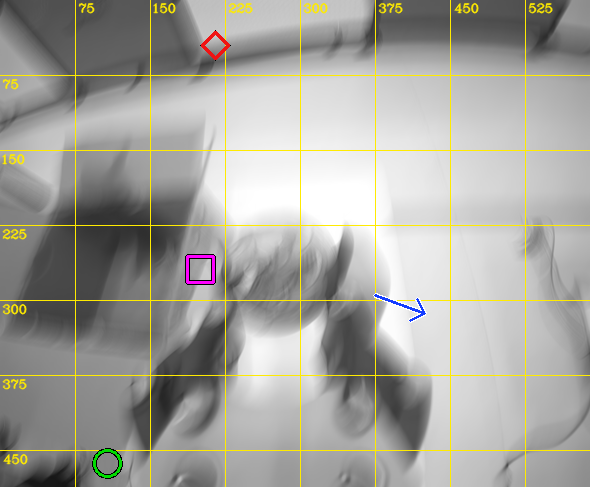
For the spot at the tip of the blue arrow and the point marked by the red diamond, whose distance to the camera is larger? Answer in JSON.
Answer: {"estimate": "point marked by the red diamond"}
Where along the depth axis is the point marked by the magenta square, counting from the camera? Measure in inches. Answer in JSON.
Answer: {"estimate_in": 14.2}
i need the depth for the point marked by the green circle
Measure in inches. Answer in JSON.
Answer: {"estimate_in": 7.9}
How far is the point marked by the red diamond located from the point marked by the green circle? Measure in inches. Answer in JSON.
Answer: {"estimate_in": 97.9}
